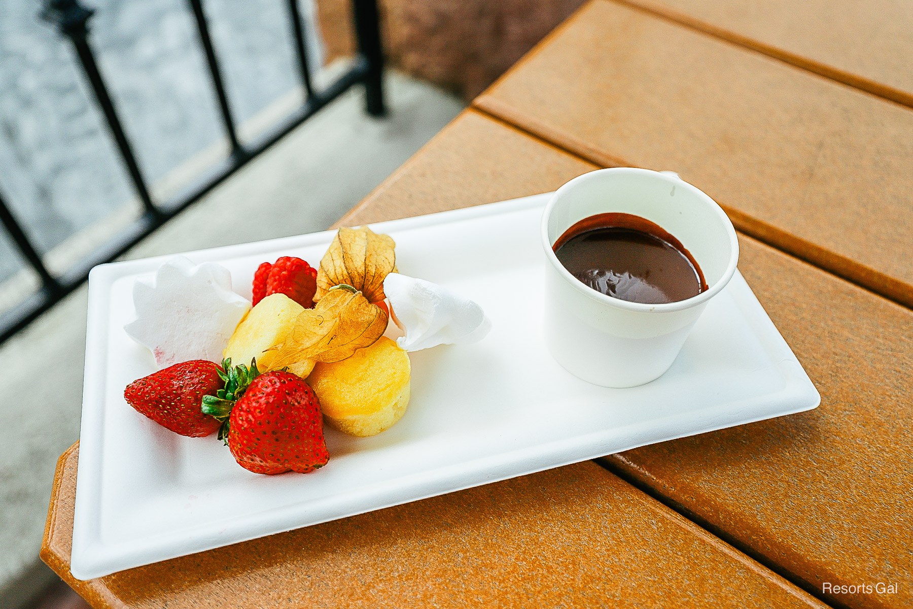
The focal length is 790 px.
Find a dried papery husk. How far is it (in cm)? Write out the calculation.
Position in the image: (332, 329)
Opposite edges: (273, 361), (379, 307)
Size in pixels = √((379 − 273)² + (361 − 307)²) = 119 px
Real size ≈ 4.1 cm
Distance = focal length × real size / size in pixels = 790 × 4.1 / 119 = 27.2 cm
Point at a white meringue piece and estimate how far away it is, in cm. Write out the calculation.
Position in the image: (186, 311)
Opposite edges: (130, 335), (234, 292)
Size in pixels = √((234 − 130)² + (335 − 292)²) = 113 px
Real size ≈ 4.1 cm
Distance = focal length × real size / size in pixels = 790 × 4.1 / 113 = 28.7 cm
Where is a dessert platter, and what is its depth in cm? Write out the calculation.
Position in the image: (361, 381)
Opposite edges: (82, 419), (778, 337)
Size in pixels = √((778 − 82)² + (419 − 337)²) = 701 px
Real size ≈ 25.2 cm
Distance = focal length × real size / size in pixels = 790 × 25.2 / 701 = 28.4 cm
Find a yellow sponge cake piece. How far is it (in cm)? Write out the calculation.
Position in the image: (363, 389)
Opposite edges: (323, 413), (409, 363)
Size in pixels = √((409 − 323)² + (413 − 363)²) = 99 px
Real size ≈ 3.5 cm
Distance = focal length × real size / size in pixels = 790 × 3.5 / 99 = 27.9 cm
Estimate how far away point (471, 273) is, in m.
0.34
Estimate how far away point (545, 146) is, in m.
0.40
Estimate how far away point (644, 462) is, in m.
0.29
